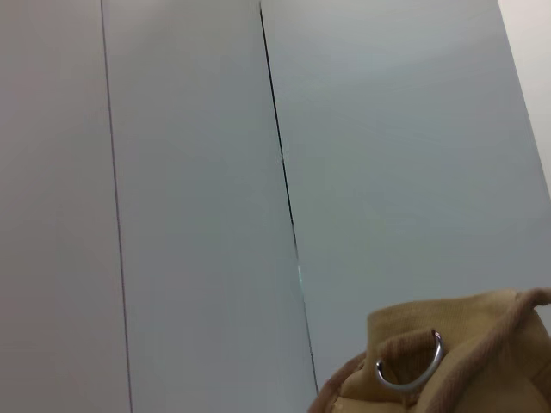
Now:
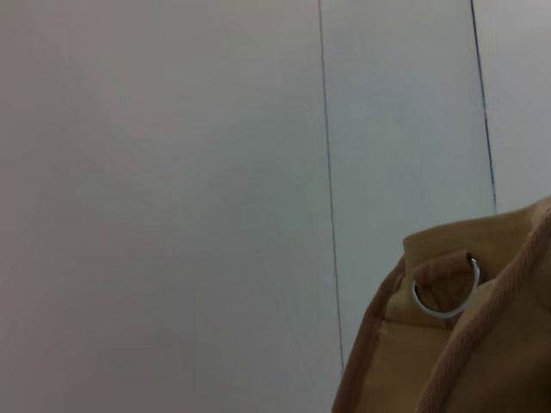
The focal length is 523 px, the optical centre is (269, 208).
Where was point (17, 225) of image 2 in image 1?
out of view
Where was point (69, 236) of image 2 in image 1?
out of view
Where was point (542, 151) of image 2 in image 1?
[334, 210]
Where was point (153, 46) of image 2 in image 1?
out of view
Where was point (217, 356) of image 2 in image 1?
out of view
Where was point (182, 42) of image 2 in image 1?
out of view
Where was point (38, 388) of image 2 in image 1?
out of view
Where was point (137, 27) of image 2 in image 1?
out of view
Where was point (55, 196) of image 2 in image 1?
out of view
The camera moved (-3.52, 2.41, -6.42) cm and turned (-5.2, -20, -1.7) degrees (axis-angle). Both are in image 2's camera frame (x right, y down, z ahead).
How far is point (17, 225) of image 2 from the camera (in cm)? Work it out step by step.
Match in image 1: out of view, so can't triangulate
Depth by eye ~ 43.2 cm
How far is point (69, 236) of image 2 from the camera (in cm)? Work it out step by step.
Match in image 1: out of view, so can't triangulate
Depth by eye ~ 45.1 cm
